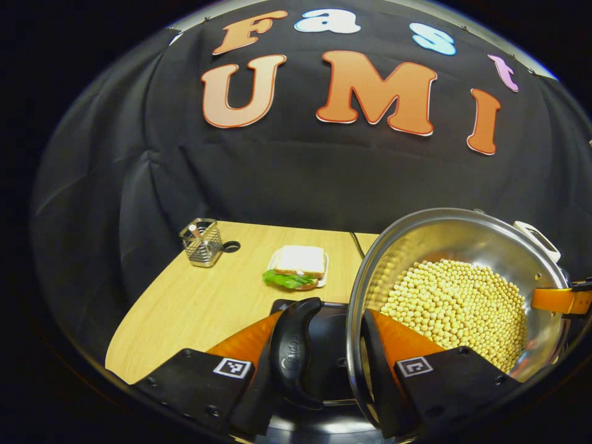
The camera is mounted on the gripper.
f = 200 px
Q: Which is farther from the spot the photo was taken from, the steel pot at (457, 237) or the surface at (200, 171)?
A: the surface at (200, 171)
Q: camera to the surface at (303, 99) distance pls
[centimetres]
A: 38.9 cm
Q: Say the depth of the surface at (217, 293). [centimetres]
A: 36.0 cm
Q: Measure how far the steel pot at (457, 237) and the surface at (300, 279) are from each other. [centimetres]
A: 28.6 cm
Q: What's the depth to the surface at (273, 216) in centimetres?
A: 63.6 cm
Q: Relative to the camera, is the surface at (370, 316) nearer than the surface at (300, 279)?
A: yes
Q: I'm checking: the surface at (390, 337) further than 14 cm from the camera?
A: no
